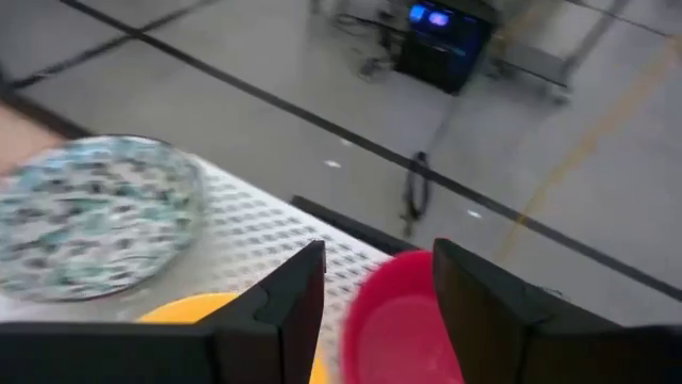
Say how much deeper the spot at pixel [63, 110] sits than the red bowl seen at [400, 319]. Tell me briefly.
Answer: Approximately 1.31 metres.
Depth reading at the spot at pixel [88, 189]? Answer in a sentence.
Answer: Its depth is about 0.24 metres.
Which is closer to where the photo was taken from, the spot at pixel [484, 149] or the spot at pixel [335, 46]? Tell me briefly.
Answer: Closer: the spot at pixel [484, 149]
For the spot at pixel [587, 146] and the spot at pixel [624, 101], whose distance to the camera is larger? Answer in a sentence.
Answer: The spot at pixel [624, 101] is farther.
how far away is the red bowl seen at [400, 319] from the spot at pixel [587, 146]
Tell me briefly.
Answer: Estimated: 2.44 metres.
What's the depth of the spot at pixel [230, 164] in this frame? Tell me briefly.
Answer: Close to 1.53 metres.
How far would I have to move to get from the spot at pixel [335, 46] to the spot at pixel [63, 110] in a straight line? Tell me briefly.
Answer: Close to 1.56 metres.
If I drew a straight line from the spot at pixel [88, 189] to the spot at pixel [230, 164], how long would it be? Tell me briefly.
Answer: Around 1.34 metres.
